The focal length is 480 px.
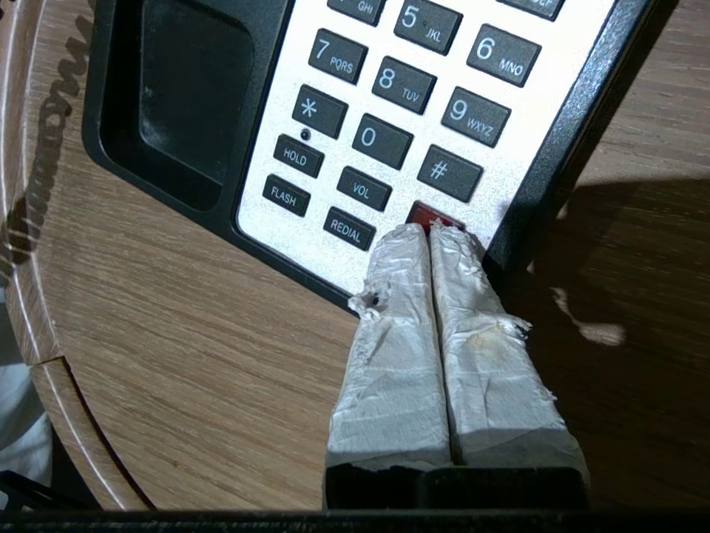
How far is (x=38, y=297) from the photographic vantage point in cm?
22.7

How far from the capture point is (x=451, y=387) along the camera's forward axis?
7.7 centimetres

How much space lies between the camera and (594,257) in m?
0.132

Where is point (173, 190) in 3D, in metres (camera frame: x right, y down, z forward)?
(-0.058, -0.024, 0.155)

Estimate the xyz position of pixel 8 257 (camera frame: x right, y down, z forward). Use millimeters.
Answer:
(-158, -4, 226)

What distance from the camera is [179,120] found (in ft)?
0.516

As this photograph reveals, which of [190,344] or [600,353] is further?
[190,344]

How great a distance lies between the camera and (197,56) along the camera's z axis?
14.8 centimetres

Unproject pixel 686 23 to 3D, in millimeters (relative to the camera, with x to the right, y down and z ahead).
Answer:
(84, -62, 114)

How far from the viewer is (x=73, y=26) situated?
0.195 meters

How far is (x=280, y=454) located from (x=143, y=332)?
0.256ft

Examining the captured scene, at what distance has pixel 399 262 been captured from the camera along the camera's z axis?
0.103 m

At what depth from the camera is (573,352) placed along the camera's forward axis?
0.140m

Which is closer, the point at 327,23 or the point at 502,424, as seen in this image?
the point at 502,424

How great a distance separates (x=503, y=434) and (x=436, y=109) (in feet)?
0.261

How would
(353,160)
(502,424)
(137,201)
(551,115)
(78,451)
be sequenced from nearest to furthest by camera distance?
1. (502,424)
2. (551,115)
3. (353,160)
4. (137,201)
5. (78,451)

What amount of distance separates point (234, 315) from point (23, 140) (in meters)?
0.125

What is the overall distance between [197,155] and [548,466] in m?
0.138

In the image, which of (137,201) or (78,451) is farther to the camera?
(78,451)

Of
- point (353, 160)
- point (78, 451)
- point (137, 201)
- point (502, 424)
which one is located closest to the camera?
point (502, 424)

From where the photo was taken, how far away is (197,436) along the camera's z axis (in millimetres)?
206

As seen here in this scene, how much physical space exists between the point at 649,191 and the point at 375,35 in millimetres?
84

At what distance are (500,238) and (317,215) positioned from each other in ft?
0.168
